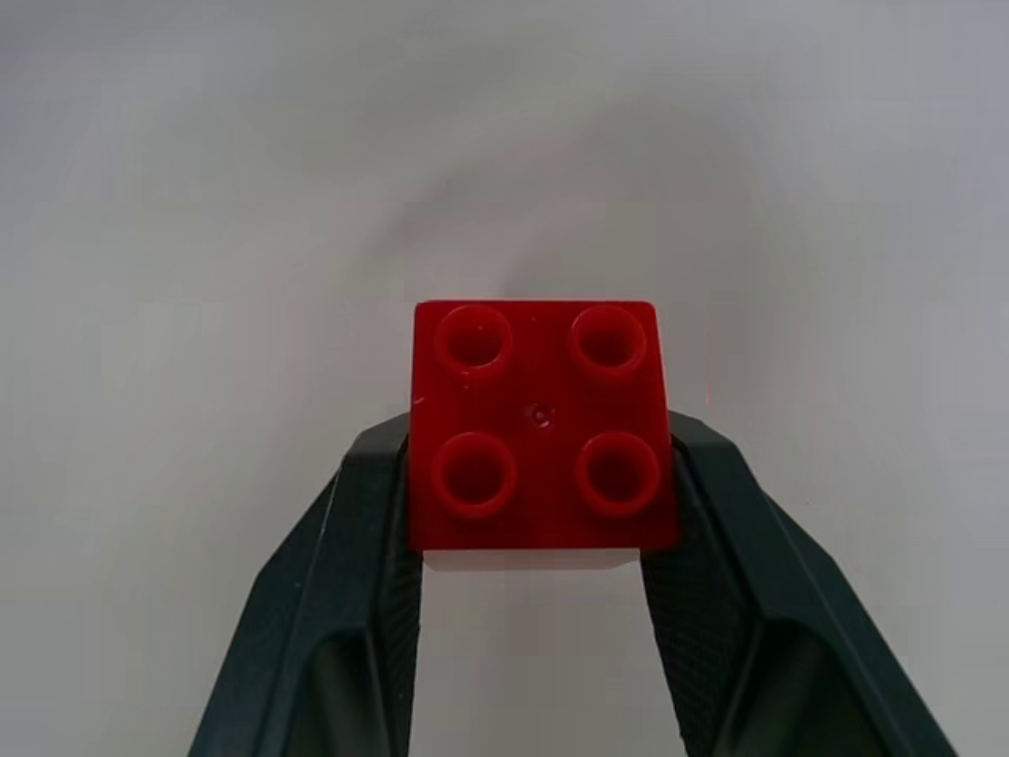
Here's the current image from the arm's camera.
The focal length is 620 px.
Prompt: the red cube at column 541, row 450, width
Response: 3.2 centimetres

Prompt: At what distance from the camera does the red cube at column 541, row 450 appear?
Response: 7.5 centimetres

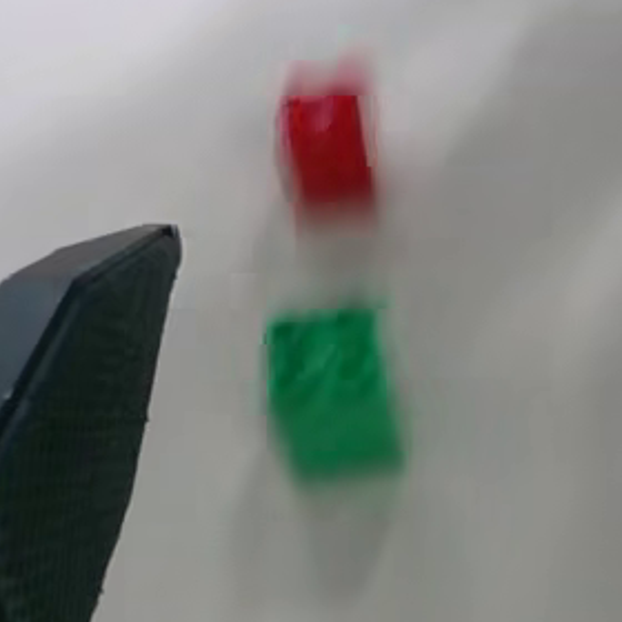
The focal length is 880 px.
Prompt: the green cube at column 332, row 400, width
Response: 3.0 centimetres

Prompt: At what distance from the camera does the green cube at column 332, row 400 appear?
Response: 22.2 centimetres

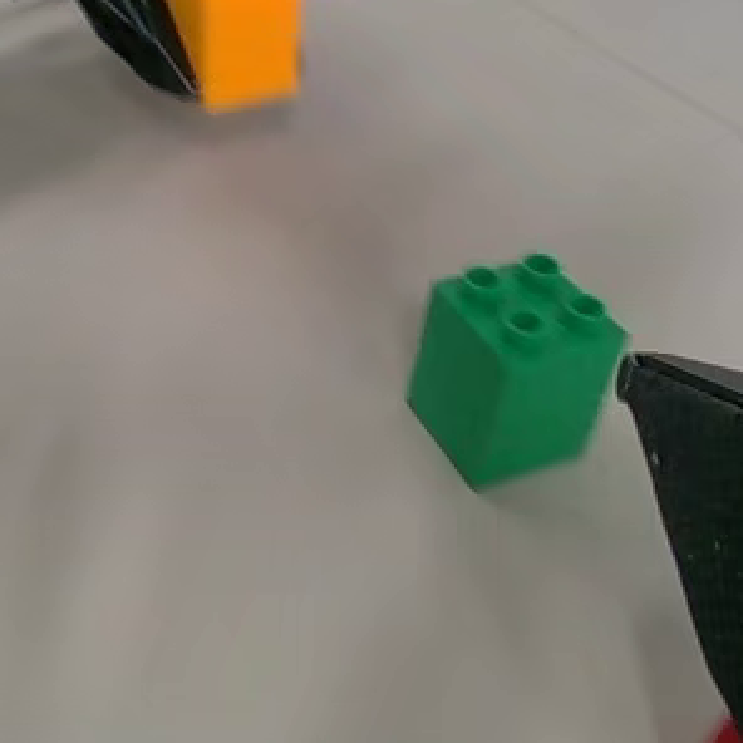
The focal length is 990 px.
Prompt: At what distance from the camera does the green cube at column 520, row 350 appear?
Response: 20.4 centimetres

